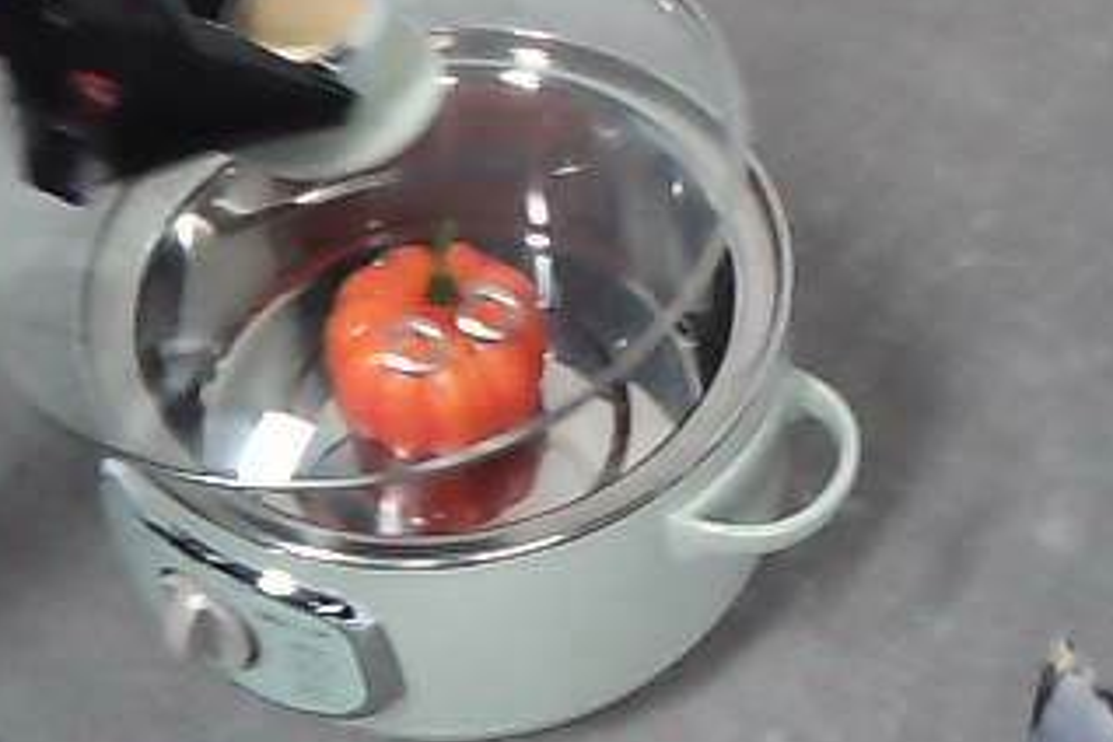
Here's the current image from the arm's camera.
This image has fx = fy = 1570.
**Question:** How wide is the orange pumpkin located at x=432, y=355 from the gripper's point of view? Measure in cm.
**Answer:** That'd be about 7.7 cm.

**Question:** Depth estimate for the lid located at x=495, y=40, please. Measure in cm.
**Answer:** About 57.1 cm from the camera.

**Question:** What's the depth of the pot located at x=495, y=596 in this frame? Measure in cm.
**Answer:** Its depth is about 46.9 cm.

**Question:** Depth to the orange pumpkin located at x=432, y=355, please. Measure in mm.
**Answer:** 536 mm from the camera.

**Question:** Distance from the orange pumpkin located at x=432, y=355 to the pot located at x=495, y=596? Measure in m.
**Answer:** My estimate is 0.102 m.

